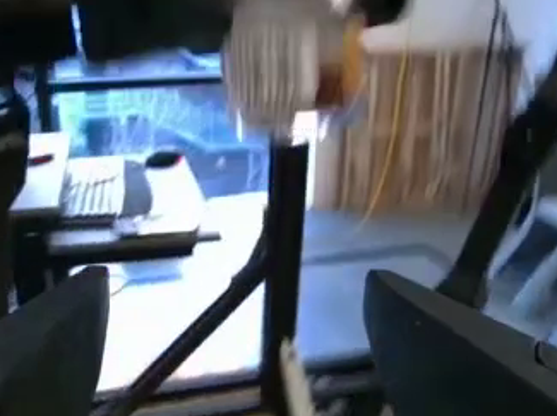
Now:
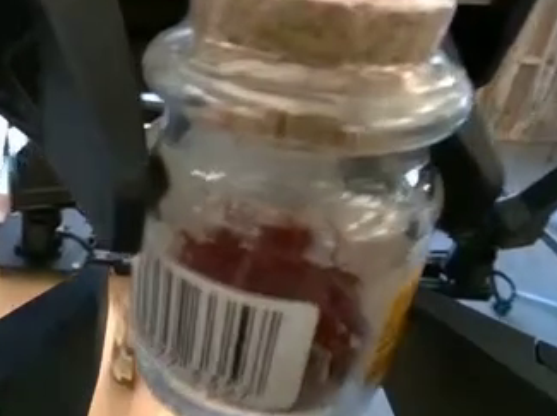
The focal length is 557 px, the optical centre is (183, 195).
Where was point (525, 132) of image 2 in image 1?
[438, 190]
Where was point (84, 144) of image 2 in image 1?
moved
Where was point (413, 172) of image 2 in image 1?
moved
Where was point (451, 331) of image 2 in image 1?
on the gripper
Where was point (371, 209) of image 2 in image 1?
moved
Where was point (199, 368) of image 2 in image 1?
moved
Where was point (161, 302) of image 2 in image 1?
moved
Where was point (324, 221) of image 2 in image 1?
moved
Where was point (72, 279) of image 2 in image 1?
on the gripper
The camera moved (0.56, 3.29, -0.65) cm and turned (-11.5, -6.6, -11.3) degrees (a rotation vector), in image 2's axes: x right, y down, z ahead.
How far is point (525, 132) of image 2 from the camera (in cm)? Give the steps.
Match in image 1: (438, 190)
Lens distortion: small
With the camera's turn undone = (438, 190) rotated by (11.5, 6.6, 11.3) degrees = (531, 135)
Shift in x = 531 - 525 = 6 px, too small to triangulate
Depth ≈ 350.7 cm
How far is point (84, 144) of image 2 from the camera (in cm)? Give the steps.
Match in image 1: it moved, so can't triangulate
Depth ≈ 7.6 cm
